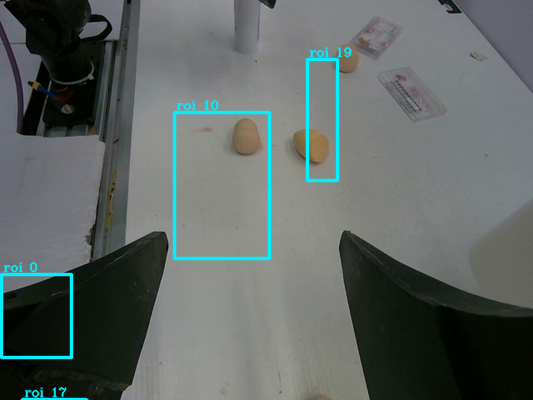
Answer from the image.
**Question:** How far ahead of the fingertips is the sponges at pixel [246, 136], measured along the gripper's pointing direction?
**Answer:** Close to 27.1 cm.

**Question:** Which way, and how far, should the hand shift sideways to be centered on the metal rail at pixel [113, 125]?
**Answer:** Roughly 23.0 cm to the left.

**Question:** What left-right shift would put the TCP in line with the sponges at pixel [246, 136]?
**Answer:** 2.3 cm to the left to line up with the sponges at pixel [246, 136].

